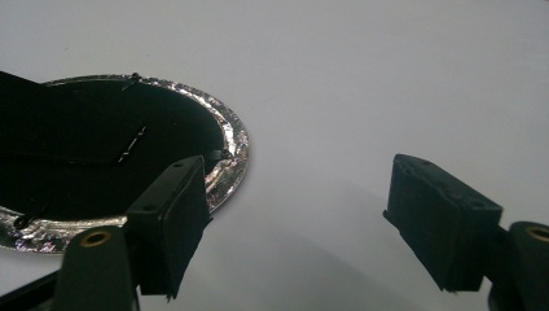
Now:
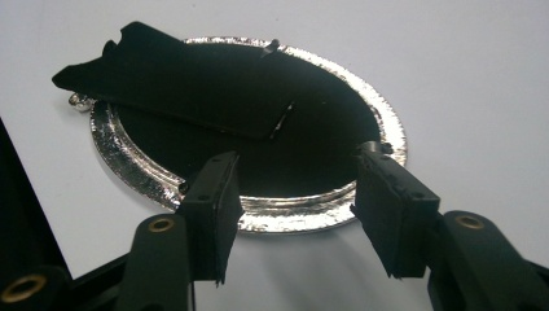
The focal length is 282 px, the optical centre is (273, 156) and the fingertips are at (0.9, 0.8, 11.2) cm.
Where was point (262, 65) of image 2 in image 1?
[120, 97]
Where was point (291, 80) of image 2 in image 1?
[150, 107]
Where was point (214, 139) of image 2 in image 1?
[60, 171]
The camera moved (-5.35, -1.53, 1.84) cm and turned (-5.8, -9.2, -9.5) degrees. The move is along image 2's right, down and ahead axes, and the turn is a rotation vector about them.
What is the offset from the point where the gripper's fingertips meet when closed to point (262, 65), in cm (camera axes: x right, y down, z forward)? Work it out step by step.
In image 1: (120, 97)
Lens distortion: small
With the camera's turn undone = (120, 97) rotated by (5.8, 9.2, 9.5) degrees = (184, 51)
Parallax in x = 184 - 262 = -78 px
Pixels from centre = 184 - 273 = -89 px
Depth = (focal length * move right - pixels from centre * move ahead) / parallax = (282 * (-5.35) - (-89) * 1.84) / (-78) = (-1508.7 - (-163.76)) / (-78) = -1344.94 / (-78) = 17.2 cm
Right of the camera = (x - centre x) * depth / focal length = (262 - 273) * 17.2 / 282 = -0.7 cm
Down from the camera = (y - centre y) * depth / focal length = (65 - 156) * 17.2 / 282 = -5.6 cm
Offset = (right, down, depth) - fingertips = (-0.7, -5.6, 17.2) - (0.9, 0.8, 11.2) = (-1.6, -6.4, 6.0) cm
Between the fingers? no
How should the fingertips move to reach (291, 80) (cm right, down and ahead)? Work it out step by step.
In image 1: (150, 107)
Lens distortion: small
With the camera's turn undone = (150, 107) rotated by (5.8, 9.2, 9.5) degrees = (210, 65)
Parallax in x = 210 - 291 = -81 px
Pixels from centre = 210 - 273 = -63 px
Depth = (focal length * move right - pixels from centre * move ahead) / parallax = (282 * (-5.35) - (-63) * 1.84) / (-81) = (-1508.7 - (-115.92)) / (-81) = -1392.78 / (-81) = 17.2 cm
Right of the camera = (x - centre x) * depth / focal length = (291 - 273) * 17.2 / 282 = 1.1 cm
Down from the camera = (y - centre y) * depth / focal length = (80 - 156) * 17.2 / 282 = -4.6 cm
Offset = (right, down, depth) - fingertips = (1.1, -4.6, 17.2) - (0.9, 0.8, 11.2) = (0.2, -5.4, 6.0) cm
Between the fingers? no
